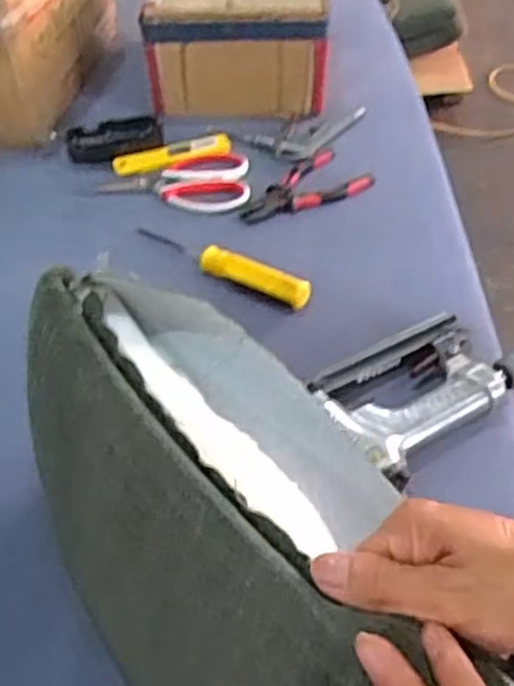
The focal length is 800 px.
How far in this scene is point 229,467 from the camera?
0.409 m

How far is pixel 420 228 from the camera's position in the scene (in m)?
0.830

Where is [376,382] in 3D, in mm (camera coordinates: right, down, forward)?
(103, 34, 690)

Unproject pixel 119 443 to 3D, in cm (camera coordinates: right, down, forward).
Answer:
(-7.3, 5.3, 42.6)

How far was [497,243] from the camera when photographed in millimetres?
1994

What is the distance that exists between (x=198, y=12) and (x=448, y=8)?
1.746 metres

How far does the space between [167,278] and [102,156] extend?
0.222 metres

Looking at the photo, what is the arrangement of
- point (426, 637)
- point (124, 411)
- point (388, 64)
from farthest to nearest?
point (388, 64), point (124, 411), point (426, 637)

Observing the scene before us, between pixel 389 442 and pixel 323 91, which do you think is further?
pixel 323 91

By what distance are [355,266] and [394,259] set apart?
42mm

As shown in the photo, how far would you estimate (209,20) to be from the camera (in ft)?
3.012

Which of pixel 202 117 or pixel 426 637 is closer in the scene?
pixel 426 637

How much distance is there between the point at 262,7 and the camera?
0.926 m

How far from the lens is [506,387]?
673 millimetres

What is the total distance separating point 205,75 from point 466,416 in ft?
1.750

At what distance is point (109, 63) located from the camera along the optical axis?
1113 millimetres

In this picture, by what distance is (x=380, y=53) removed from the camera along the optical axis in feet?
3.626

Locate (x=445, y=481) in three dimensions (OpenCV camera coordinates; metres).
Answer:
(0.168, 0.124, 0.715)

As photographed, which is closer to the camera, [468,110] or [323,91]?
[323,91]

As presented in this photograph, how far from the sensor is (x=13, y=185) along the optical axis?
2.881 ft

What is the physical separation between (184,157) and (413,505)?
2.116 ft

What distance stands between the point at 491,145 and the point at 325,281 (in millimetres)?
1704

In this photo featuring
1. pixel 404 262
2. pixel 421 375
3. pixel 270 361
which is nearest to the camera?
pixel 270 361
